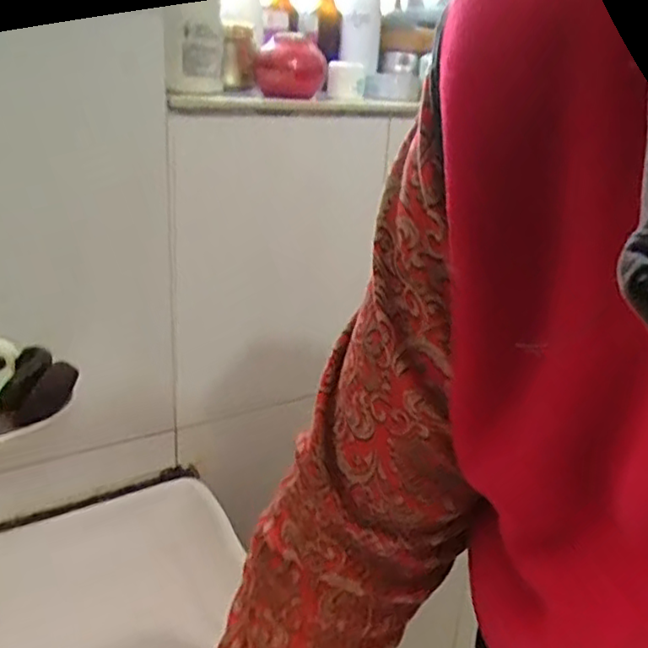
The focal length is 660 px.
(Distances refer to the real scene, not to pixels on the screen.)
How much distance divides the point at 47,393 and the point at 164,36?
312 mm

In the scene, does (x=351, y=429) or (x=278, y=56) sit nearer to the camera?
(x=351, y=429)

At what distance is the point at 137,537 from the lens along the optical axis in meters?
0.676

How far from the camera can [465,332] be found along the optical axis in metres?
0.235

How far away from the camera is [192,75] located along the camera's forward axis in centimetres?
65.4

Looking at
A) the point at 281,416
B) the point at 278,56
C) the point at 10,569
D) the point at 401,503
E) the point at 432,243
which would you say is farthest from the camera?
the point at 281,416

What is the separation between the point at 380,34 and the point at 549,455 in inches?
29.70

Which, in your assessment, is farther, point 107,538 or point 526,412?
point 107,538

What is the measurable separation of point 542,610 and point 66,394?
427 mm

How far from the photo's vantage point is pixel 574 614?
0.756 ft

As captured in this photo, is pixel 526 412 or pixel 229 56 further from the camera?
pixel 229 56

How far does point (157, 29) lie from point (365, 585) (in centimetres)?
45.1

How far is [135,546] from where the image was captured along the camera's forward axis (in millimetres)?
671

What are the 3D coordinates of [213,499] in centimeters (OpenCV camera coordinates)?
(-12.0, 19.2, 72.0)

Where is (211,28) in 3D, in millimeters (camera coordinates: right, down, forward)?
(-114, -298, 667)

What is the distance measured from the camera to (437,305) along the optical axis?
0.266 metres

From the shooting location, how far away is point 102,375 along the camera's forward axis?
1.998ft

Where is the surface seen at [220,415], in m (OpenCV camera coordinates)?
(-0.114, 0.101, 0.730)

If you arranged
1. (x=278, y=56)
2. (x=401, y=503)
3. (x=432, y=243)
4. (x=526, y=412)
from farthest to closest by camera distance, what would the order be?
1. (x=278, y=56)
2. (x=401, y=503)
3. (x=432, y=243)
4. (x=526, y=412)

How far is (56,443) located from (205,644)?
9.21 inches

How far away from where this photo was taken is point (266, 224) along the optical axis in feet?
2.419

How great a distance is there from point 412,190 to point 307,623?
0.752ft

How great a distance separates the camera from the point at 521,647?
0.881ft
